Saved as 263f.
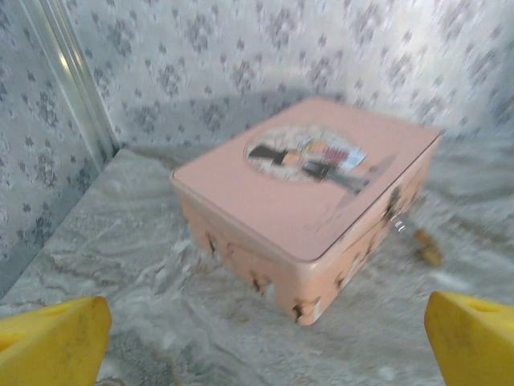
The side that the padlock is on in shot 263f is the right.
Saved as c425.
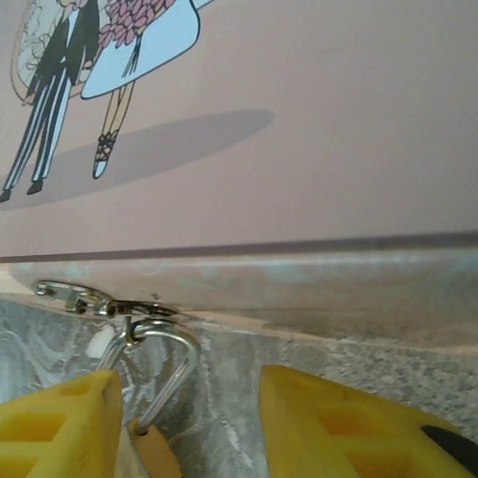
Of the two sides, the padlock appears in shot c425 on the left.
